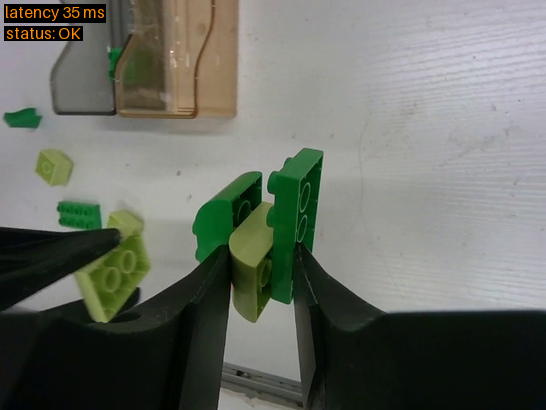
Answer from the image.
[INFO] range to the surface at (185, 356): 6 cm
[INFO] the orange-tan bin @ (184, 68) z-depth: 31 cm
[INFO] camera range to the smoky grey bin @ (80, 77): 32 cm
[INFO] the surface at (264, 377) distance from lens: 35 cm
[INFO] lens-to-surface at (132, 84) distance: 28 cm
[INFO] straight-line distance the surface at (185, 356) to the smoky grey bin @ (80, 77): 34 cm
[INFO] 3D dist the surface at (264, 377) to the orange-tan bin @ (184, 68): 32 cm
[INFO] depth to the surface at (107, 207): 39 cm
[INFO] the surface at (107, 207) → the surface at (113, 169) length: 5 cm
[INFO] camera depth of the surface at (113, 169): 38 cm
